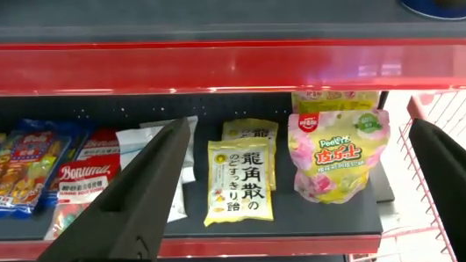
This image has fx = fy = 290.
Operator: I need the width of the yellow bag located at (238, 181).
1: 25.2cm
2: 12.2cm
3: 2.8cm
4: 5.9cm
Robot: 2: 12.2cm
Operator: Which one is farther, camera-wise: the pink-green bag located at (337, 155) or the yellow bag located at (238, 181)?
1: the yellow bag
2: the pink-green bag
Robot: 1: the yellow bag
